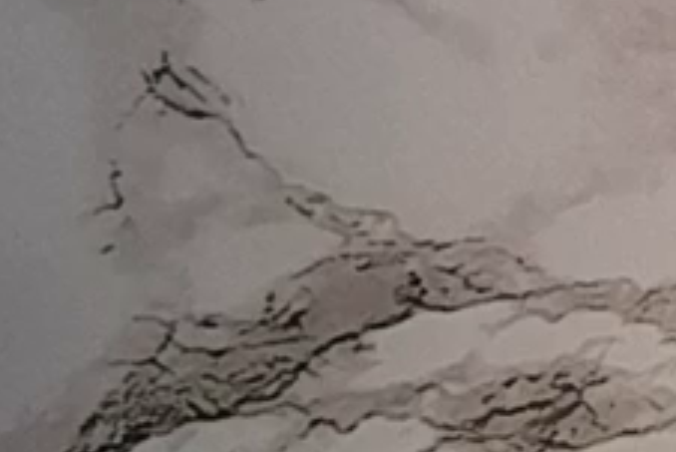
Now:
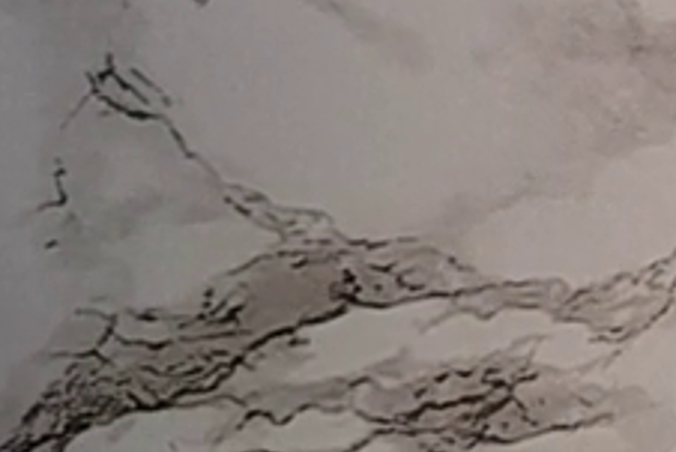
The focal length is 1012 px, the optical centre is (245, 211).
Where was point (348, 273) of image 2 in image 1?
[414, 276]
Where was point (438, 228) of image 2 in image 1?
[505, 228]
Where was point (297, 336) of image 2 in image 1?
[362, 342]
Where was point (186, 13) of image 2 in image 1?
[244, 8]
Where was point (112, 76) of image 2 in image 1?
[168, 74]
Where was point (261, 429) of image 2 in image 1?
[325, 438]
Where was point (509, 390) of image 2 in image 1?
[579, 394]
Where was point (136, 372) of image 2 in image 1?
[196, 380]
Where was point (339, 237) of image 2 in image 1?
[404, 239]
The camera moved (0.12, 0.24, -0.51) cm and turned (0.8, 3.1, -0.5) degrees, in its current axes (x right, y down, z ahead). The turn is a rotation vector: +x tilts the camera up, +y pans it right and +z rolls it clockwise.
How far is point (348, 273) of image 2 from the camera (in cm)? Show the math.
Match in image 1: (414, 276)
Lens distortion: small
Corrected for the turn = (414, 276) rotated by (-0.8, -3.1, 0.5) degrees = (358, 291)
Parallax in y = 291 - 273 = 18 px
Pixels from centre = 291 - 211 = 80 px
Depth = (focal length * move down - pixels from centre * move ahead) / parallax = (1012 * 0.24 - 80 * (-0.51)) / 18 = (242.88 - (-40.8)) / 18 = 283.68 / 18 = 15.8 cm
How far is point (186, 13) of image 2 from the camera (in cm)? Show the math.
Match in image 1: (244, 8)
Lens distortion: small
Corrected for the turn = (244, 8) rotated by (-0.8, -3.1, 0.5) degrees = (191, 22)
Parallax in y = 22 - 13 = 9 px, too small to triangulate
Depth ≈ 17.3 cm
